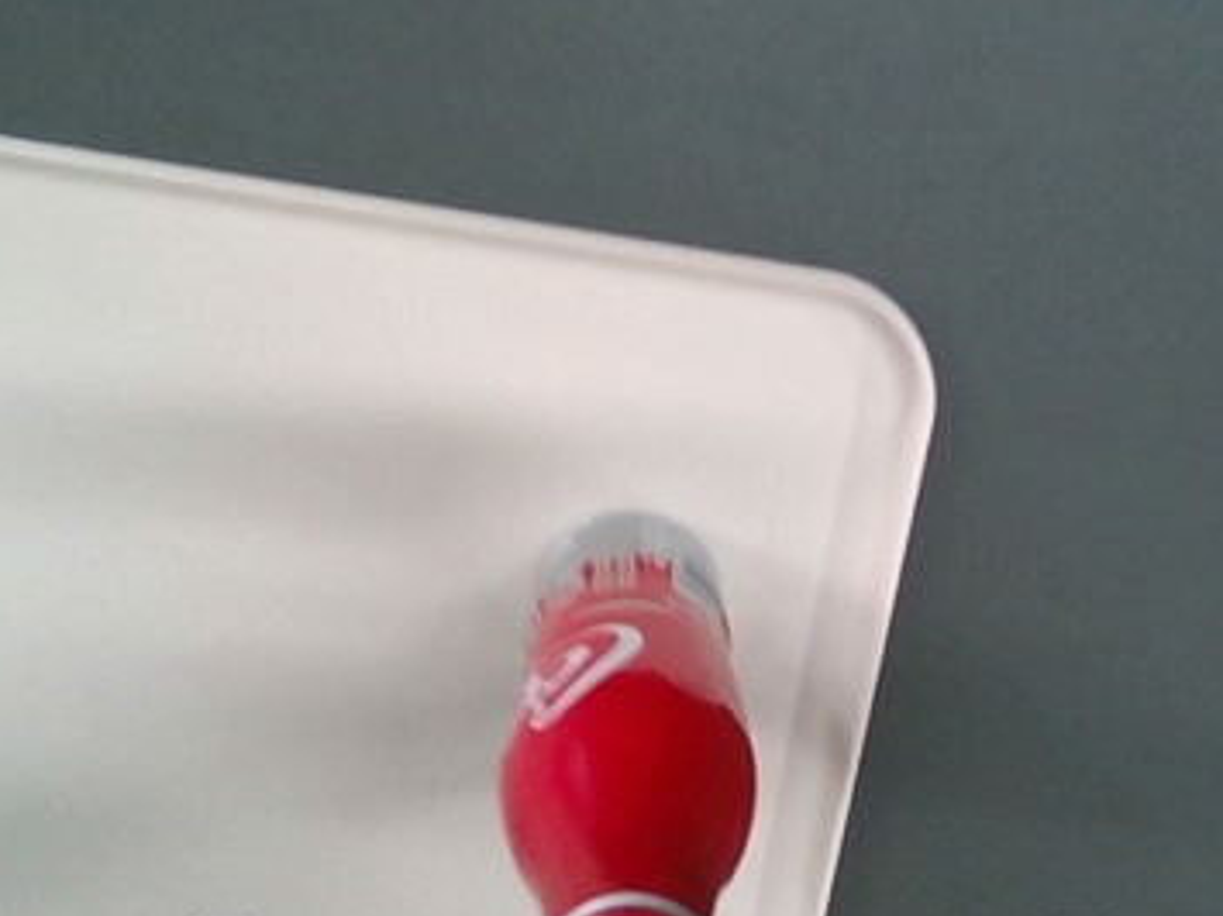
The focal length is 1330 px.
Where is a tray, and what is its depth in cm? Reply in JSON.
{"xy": [22, 528], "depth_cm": 34.6}
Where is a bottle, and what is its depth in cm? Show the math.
Position in the image: (621, 766)
Edges: (504, 819), (752, 819)
Apparent size = 752 - 504 = 248 px
Physical size: about 4.8 cm
Depth = focal length * physical size / apparent size = 1330 * 4.8 / 248 = 25.7 cm
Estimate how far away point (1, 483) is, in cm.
34.3
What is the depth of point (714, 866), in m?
0.244
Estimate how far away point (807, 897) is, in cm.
39.7
